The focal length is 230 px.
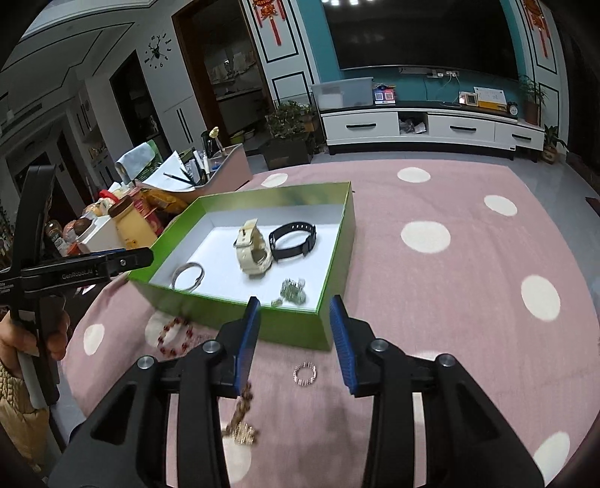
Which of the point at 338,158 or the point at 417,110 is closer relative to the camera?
the point at 417,110

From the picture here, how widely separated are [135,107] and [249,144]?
2.332 m

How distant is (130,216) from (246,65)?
13.605ft

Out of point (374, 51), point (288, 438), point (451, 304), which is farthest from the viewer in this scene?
point (374, 51)

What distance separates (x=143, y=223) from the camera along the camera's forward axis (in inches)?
15.96

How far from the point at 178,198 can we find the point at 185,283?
0.277 m

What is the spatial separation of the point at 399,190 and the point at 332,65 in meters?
1.869

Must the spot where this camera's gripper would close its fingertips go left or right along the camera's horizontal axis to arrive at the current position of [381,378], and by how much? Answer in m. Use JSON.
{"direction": "right", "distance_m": 0.027}

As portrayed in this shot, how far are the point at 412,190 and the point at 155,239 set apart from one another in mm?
535

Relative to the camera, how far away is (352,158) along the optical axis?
170.5 cm

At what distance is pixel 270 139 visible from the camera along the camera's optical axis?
1.904m

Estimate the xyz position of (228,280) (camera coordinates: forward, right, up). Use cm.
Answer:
(31.6, -9.7, -5.2)

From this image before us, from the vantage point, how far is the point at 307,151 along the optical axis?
5.710 feet

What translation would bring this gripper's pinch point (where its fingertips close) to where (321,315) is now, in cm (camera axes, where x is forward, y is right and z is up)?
(3.5, 1.7, -1.6)

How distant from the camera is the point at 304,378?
0.190m

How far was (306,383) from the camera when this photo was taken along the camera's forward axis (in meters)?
0.185

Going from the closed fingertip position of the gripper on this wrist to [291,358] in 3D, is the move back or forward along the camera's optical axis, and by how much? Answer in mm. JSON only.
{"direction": "forward", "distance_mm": 81}

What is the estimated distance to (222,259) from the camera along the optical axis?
357mm

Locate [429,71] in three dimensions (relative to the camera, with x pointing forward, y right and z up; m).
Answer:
(1.282, 1.112, 1.443)

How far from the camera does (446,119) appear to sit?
1285mm

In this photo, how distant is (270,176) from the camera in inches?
23.03

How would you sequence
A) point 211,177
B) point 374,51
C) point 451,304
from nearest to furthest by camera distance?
point 451,304 < point 211,177 < point 374,51

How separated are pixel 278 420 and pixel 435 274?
9.10 inches

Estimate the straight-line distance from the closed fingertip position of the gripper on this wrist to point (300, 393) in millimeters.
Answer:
111

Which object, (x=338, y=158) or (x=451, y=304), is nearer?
(x=451, y=304)

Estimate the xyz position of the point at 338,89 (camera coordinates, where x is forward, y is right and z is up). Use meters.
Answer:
(1.471, 0.321, 1.191)

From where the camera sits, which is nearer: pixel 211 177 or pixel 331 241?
pixel 331 241
